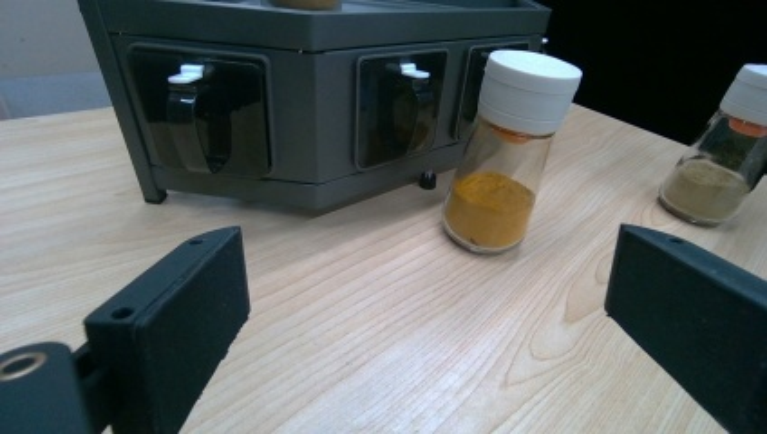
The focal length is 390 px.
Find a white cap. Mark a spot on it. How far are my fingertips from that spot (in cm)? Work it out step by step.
Where the fingertips would meet: pixel (417, 244), depth ≈ 11.4 cm
White cap: pixel (530, 82), depth ≈ 22.1 cm
Ahead = object depth - fingertip depth = 22.1 - 11.4 = 10.7 cm
Right of the fingertips ≈ 7.3 cm
Down from the fingertips ≈ -8.4 cm
Total distance = sqrt(ahead^2 + right^2 + down^2) = sqrt(10.7^2 + 7.3^2 + (-8.4)^2) = 15.4 cm
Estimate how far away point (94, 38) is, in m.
0.24
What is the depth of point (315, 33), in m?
0.23
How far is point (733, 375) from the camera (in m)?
0.07
